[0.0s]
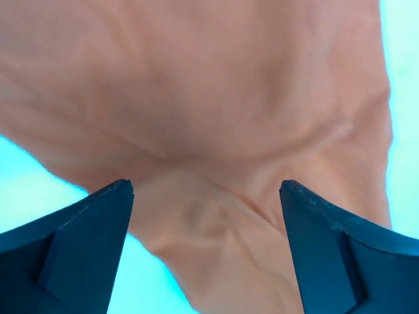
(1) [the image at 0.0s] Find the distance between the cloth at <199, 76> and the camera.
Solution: 6.5 inches
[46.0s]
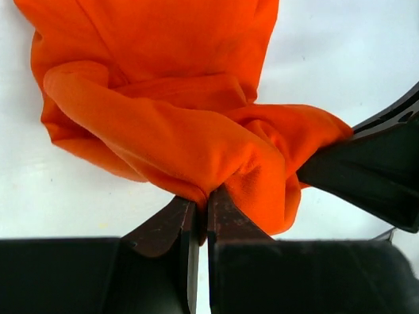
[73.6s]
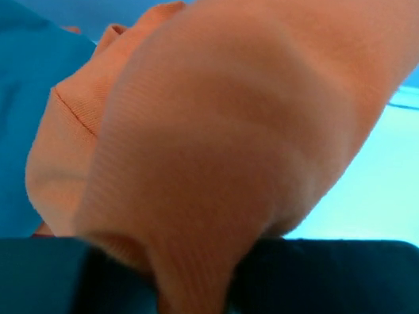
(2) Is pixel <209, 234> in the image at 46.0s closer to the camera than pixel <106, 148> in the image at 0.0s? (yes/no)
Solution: Yes
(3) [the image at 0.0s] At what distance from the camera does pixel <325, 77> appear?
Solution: 7.5 inches
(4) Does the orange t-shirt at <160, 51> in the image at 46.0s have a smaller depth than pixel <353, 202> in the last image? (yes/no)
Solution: Yes
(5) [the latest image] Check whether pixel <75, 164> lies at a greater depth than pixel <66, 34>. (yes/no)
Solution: No
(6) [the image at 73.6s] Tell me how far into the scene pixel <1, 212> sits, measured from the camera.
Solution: 11.0 inches
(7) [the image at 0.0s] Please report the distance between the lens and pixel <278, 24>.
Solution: 6.7 inches
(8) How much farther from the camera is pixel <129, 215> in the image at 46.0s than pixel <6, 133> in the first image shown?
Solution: 5.9 inches
